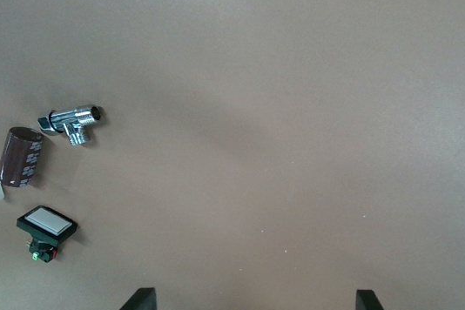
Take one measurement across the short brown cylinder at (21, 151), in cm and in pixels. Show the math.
Physical span ≈ 6.5 cm
Opposite edges: (12, 186), (28, 128)
Apparent span = √((28 − 12)² + (186 − 128)²) = 60 px
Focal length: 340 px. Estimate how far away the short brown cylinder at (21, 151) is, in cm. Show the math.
Distance from the camera = focal length × physical span / apparent span = 340 × 6.5 / 60 = 36.8 cm
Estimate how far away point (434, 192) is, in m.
0.347
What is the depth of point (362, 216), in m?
0.362
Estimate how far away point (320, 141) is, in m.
0.342
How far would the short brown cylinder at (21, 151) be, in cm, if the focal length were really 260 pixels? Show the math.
Distance from the camera = focal length × physical span / apparent span = 260 × 6.5 / 60 = 28.2 cm
